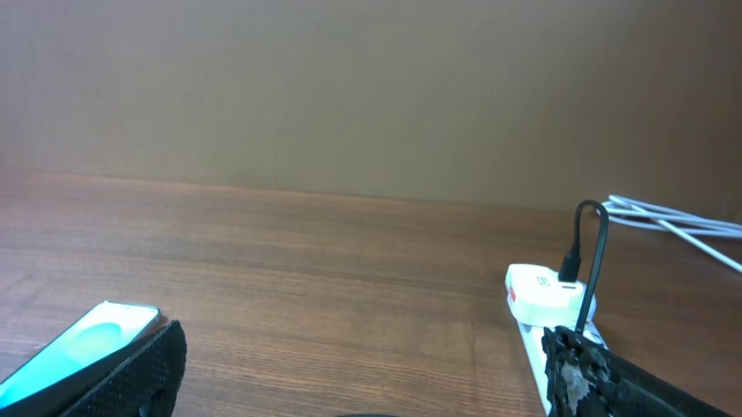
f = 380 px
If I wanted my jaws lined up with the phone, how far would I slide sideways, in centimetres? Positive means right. -23.2
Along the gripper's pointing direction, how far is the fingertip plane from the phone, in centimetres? 19.2
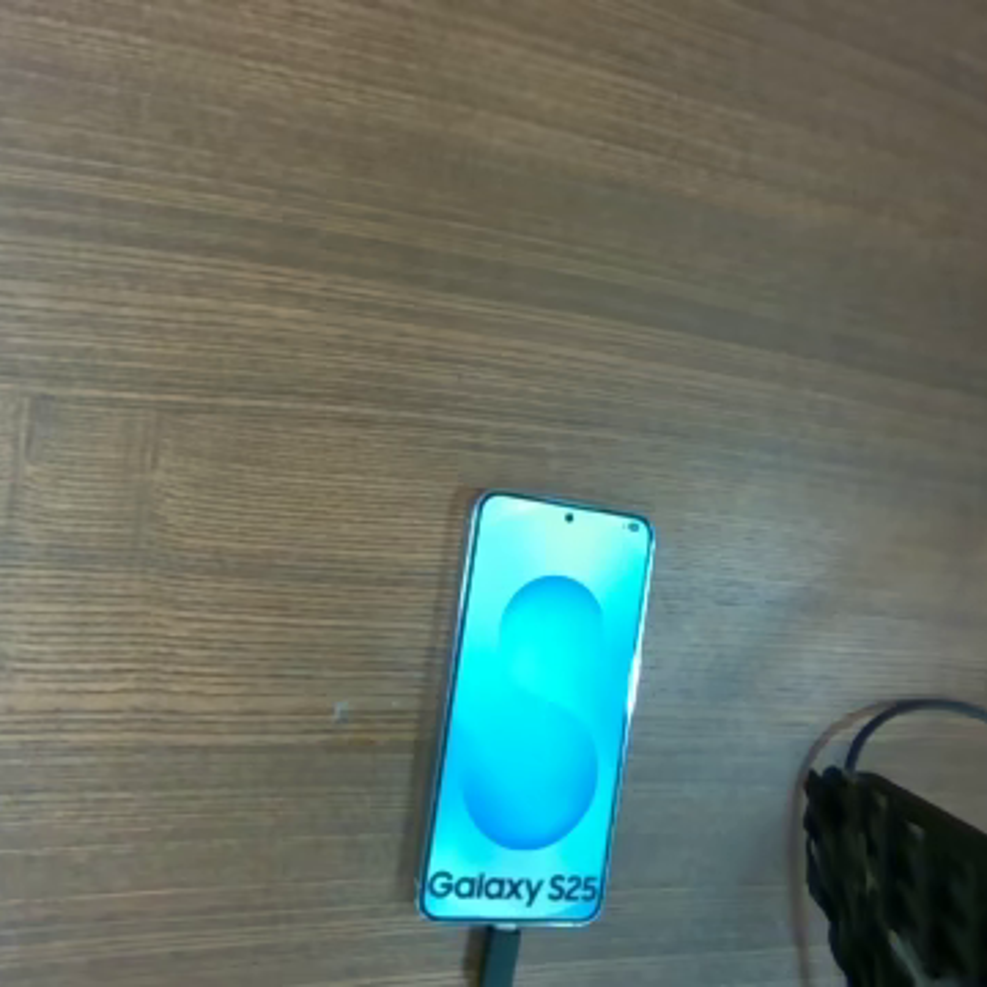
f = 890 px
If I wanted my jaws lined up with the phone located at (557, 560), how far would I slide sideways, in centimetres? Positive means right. +5.0
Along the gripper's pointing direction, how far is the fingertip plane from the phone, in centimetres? 19.7
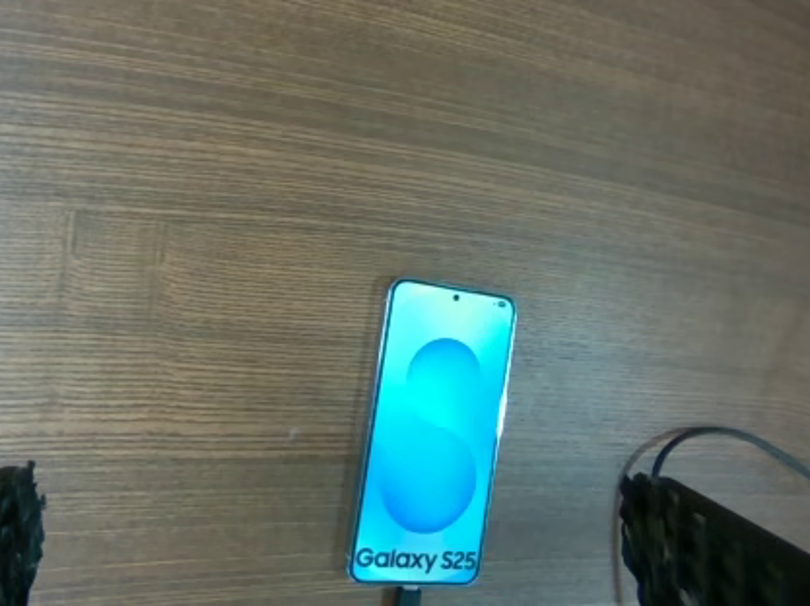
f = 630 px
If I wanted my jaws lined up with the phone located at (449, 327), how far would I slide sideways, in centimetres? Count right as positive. +5.1
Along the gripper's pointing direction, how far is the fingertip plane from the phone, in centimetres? 19.7
